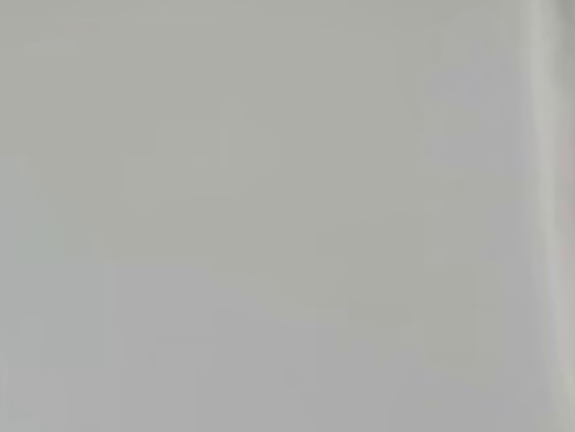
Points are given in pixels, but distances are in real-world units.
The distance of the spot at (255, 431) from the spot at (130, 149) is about 17.7 cm.
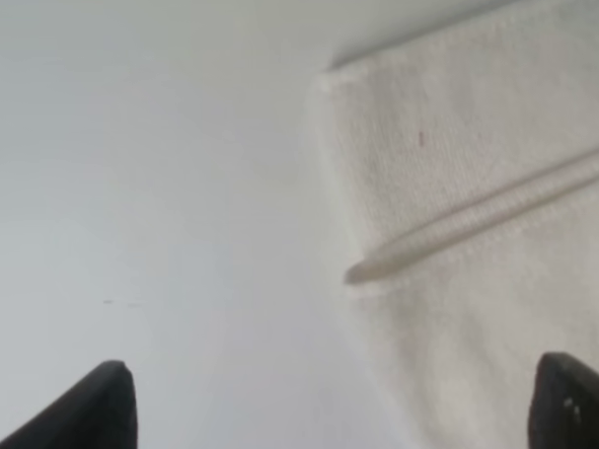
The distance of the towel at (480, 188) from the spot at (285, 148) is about 7.1 cm.
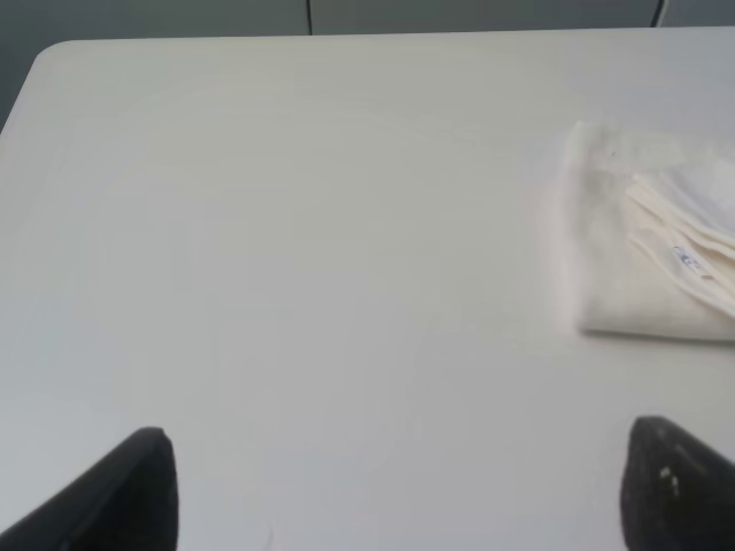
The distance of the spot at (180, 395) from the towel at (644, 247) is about 32.0 cm.
